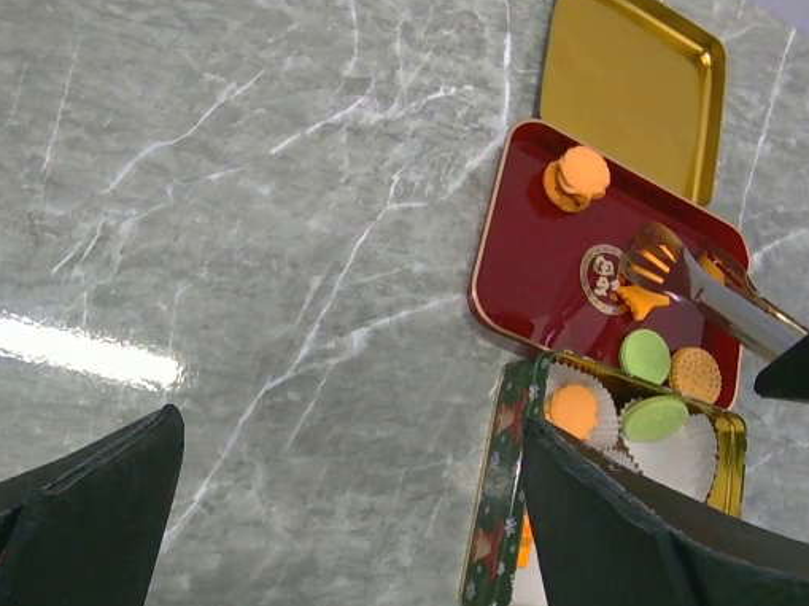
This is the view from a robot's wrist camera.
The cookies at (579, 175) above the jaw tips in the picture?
Yes.

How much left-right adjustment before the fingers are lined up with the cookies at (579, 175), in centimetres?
About 15.0 cm right.

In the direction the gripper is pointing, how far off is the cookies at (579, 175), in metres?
The cookies at (579, 175) is 0.304 m ahead.

